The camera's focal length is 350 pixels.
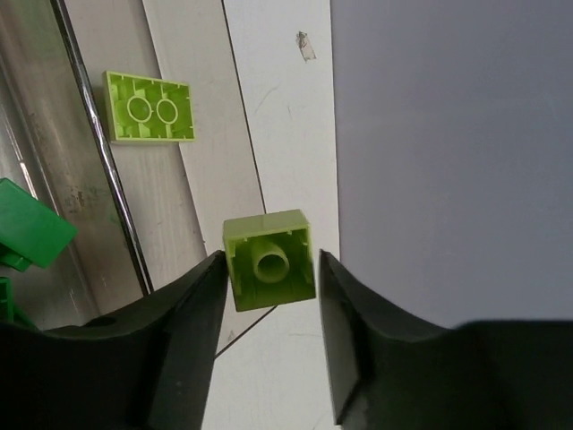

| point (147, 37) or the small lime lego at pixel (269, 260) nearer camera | the small lime lego at pixel (269, 260) |
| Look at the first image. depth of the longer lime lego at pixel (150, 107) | 7.0 in |
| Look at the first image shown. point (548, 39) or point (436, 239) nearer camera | point (548, 39) |
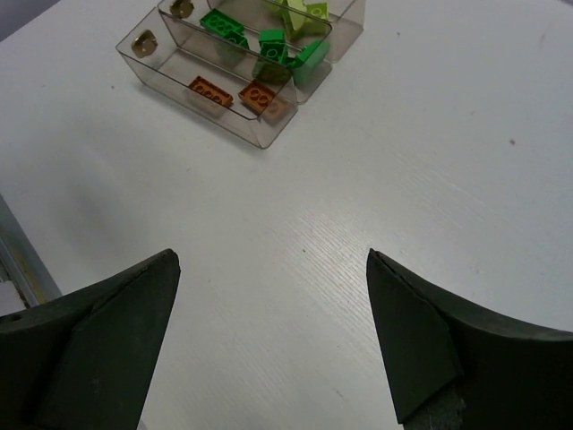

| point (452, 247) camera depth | 14.0 in |
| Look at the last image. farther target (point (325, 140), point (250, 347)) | point (325, 140) |
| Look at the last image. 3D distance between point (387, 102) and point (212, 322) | 12.9 in |
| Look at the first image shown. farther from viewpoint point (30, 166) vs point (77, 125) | point (30, 166) |
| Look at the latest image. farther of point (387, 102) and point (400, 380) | point (387, 102) |
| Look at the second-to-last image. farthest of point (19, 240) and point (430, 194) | point (430, 194) |
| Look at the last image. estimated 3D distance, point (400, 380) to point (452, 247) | 11.1 in |
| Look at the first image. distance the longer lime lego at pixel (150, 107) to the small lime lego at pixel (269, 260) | 4.1 in |
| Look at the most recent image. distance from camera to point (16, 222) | 17.6 in |
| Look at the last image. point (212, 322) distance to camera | 14.3 in |
